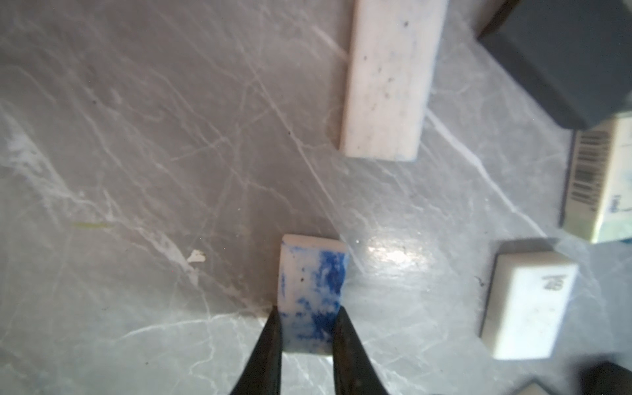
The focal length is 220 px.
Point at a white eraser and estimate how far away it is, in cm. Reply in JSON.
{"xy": [534, 277], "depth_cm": 8.4}
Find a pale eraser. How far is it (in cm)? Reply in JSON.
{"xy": [314, 258], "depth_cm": 8.1}
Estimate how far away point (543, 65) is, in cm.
6.4
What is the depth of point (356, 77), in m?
0.07
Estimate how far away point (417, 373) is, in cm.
11.1
